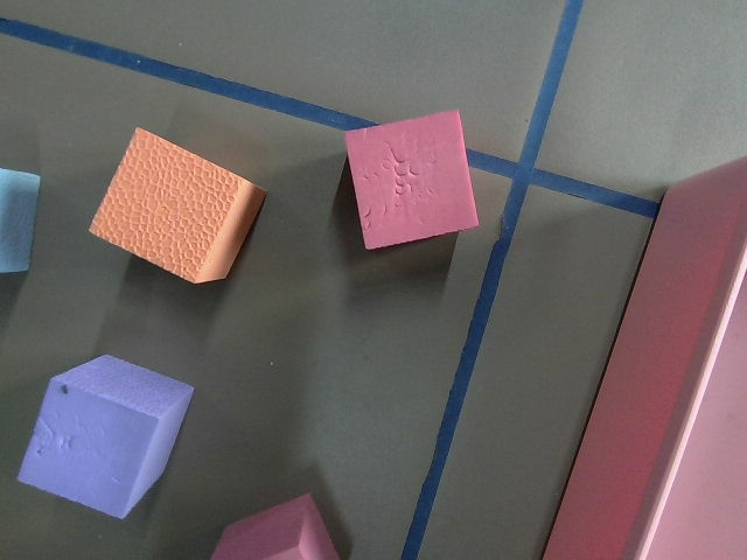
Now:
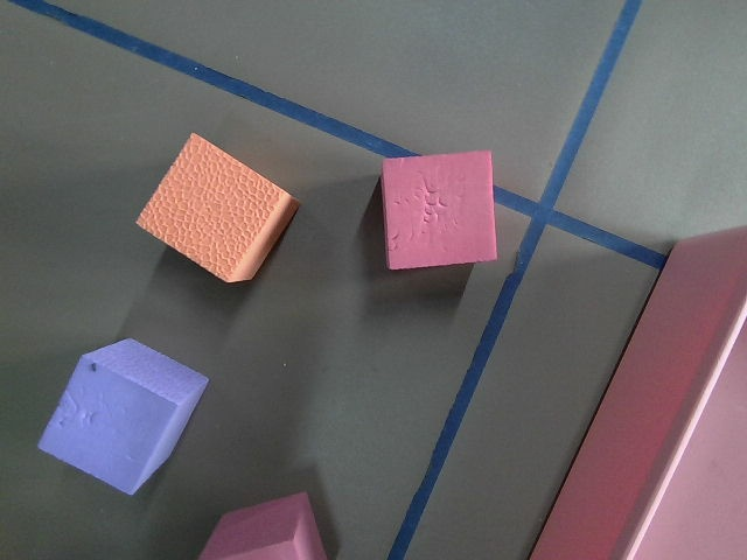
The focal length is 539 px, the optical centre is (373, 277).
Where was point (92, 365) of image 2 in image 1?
[63, 387]
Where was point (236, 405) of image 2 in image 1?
[225, 411]
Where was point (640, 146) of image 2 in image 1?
[618, 90]
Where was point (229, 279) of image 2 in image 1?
[196, 279]
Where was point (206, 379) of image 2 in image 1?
[190, 388]
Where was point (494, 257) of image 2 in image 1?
[475, 223]
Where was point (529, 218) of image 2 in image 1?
[510, 180]
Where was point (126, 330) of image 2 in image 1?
[101, 346]
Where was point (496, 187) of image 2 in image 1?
[471, 150]
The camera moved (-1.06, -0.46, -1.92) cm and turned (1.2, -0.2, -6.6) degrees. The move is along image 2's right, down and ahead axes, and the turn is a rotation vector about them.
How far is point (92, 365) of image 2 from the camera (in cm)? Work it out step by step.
Same point in image 1: (63, 387)
Lens distortion: small
Corrected for the turn = (63, 387) rotated by (-1.2, 0.2, 6.6) degrees = (53, 362)
Shift in x = 53 - 92 = -39 px
Pixels from centre = 53 - 373 = -320 px
Depth = (focal length * move right - pixels from centre * move ahead) / shift = (539 * (-1.06) - (-320) * (-1.92)) / (-39) = (-571.34 - 614.4) / (-39) = -1185.74 / (-39) = 30.4 cm
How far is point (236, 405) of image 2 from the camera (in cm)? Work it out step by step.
Same point in image 1: (225, 411)
Lens distortion: small
Corrected for the turn = (225, 411) rotated by (-1.2, 0.2, 6.6) degrees = (211, 405)
Shift in x = 211 - 236 = -25 px
Pixels from centre = 211 - 373 = -162 px
Depth = (focal length * move right - pixels from centre * move ahead) / shift = (539 * (-1.06) - (-162) * (-1.92)) / (-25) = (-571.34 - 311.04) / (-25) = -882.38 / (-25) = 35.3 cm
